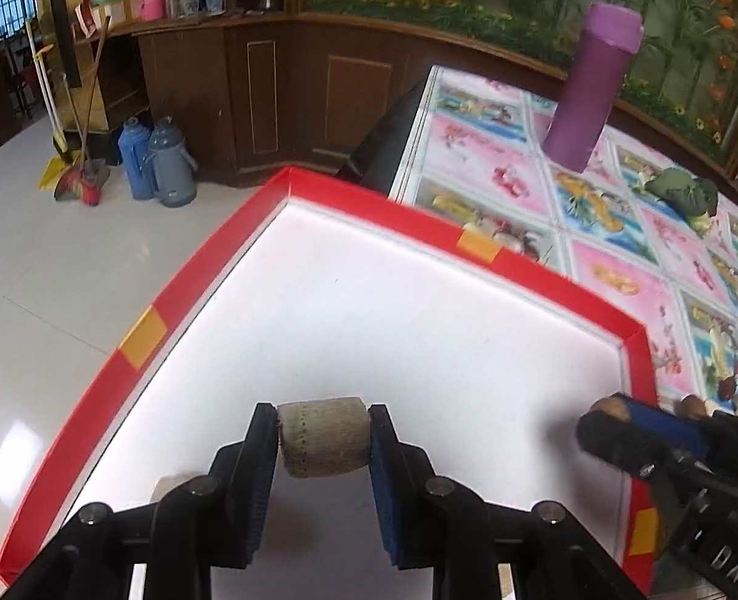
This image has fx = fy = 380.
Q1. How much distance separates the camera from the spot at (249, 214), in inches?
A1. about 7.6 inches

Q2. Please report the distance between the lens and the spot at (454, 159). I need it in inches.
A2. about 13.0 inches

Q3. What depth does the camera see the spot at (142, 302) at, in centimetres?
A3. about 106.2 centimetres

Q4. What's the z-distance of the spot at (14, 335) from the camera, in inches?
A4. about 34.6 inches

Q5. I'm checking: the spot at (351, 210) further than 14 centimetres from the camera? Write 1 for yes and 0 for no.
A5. 1

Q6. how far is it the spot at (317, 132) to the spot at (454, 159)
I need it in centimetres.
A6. about 120.6 centimetres

